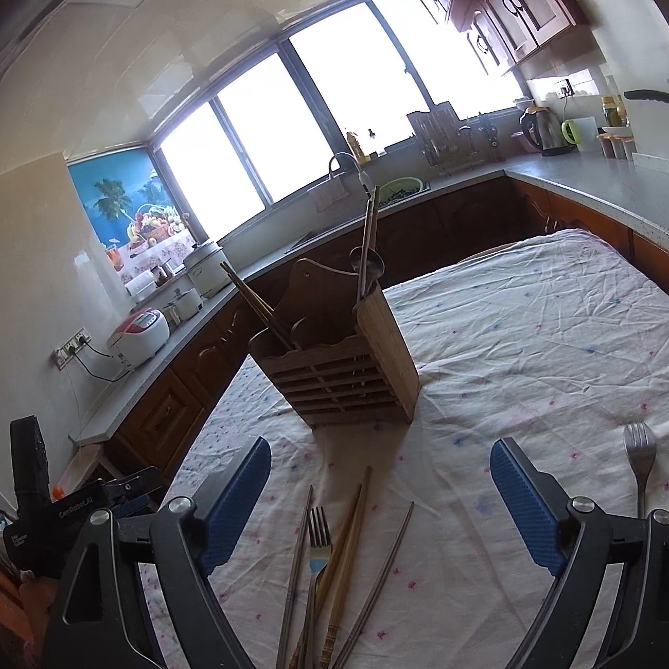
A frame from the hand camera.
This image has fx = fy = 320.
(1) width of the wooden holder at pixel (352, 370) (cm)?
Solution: Something like 19.0 cm.
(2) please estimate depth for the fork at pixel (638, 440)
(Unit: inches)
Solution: It's roughly 7.1 in from the lens.
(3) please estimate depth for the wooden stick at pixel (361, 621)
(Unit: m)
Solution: The camera is 0.174 m from the wooden stick at pixel (361, 621).
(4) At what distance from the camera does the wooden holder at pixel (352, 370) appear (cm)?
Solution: It's 30.6 cm away.
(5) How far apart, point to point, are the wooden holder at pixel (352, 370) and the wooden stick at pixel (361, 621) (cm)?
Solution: That's roughly 22.7 cm.
